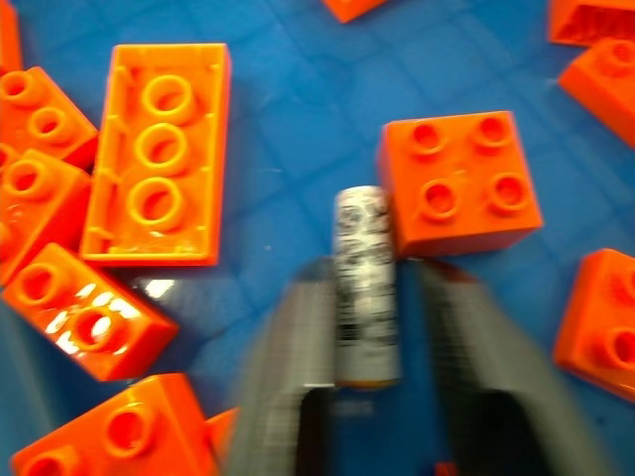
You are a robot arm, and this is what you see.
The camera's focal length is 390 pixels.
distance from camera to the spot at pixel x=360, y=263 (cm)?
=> 9.6
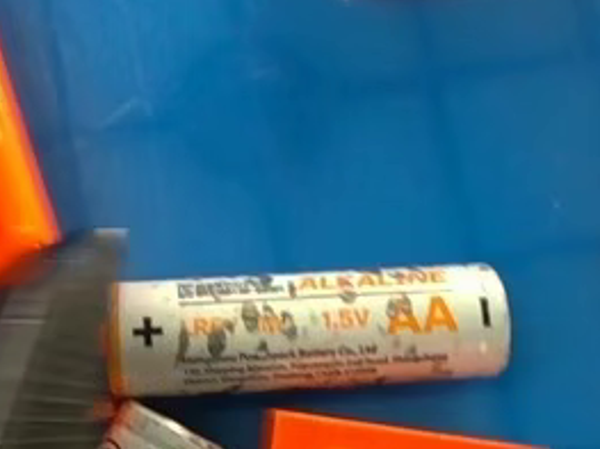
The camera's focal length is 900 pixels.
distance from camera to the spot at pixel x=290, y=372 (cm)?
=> 11.5
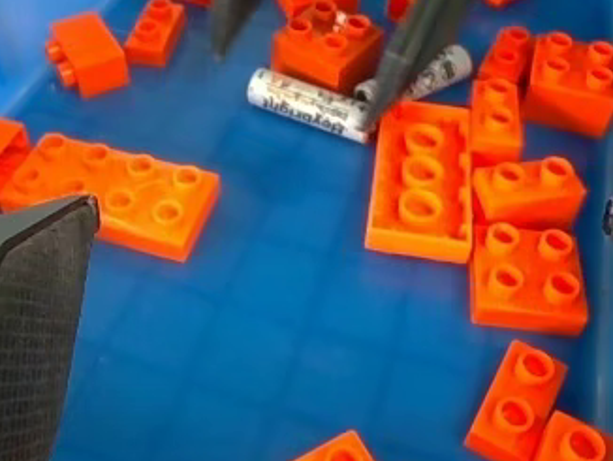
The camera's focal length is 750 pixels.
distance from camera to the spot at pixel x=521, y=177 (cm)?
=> 21.8
